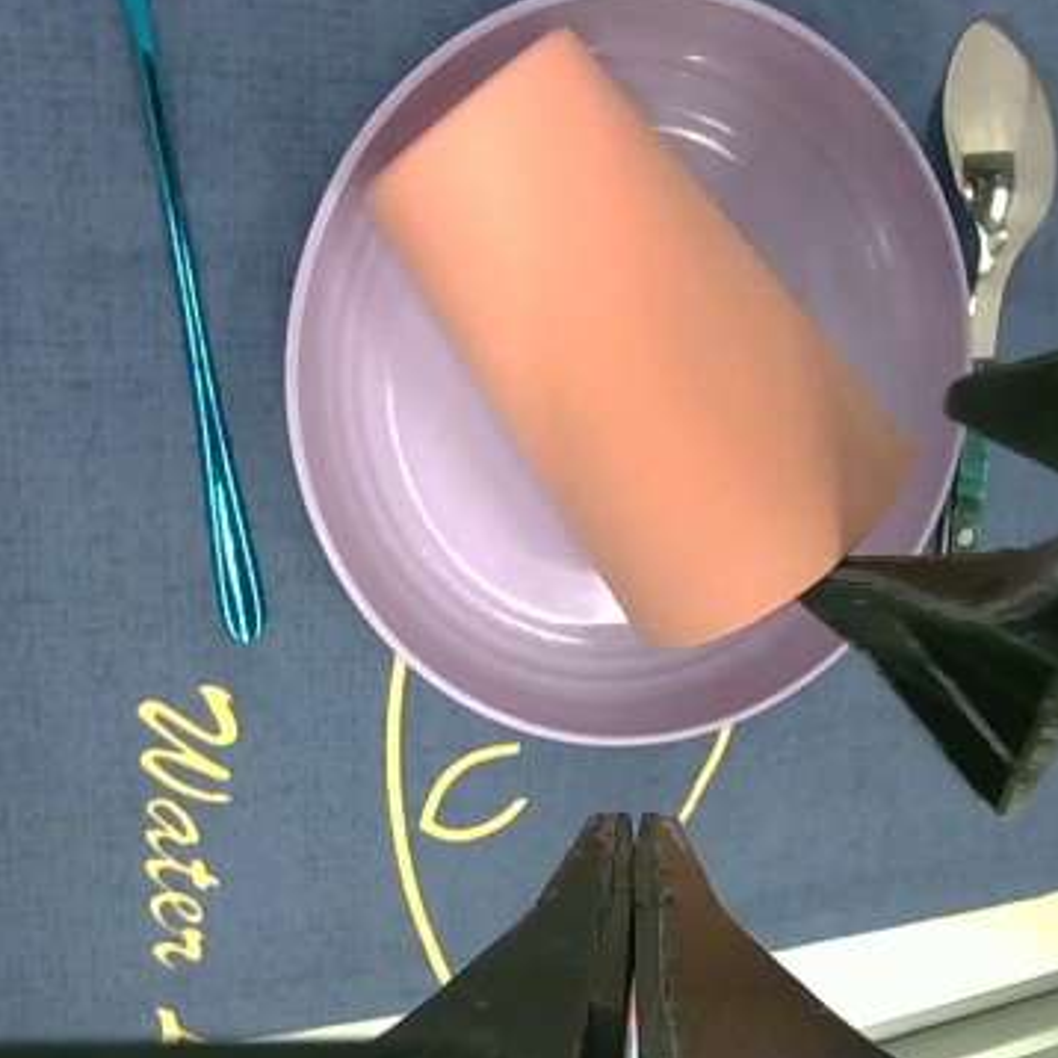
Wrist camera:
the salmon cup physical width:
0.072 m.
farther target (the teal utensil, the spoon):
The spoon.
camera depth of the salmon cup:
0.257 m.
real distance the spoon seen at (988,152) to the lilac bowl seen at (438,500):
0.197 m.
